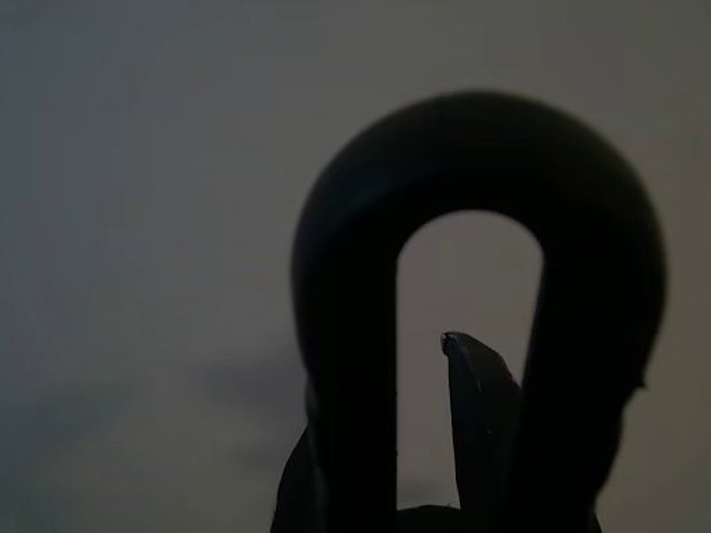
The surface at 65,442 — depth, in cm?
29.4

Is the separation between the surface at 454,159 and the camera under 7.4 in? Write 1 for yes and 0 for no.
1

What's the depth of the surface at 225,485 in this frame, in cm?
31.0

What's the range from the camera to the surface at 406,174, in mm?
122

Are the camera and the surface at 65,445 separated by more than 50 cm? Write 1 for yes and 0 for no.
0

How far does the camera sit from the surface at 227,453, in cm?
29.5

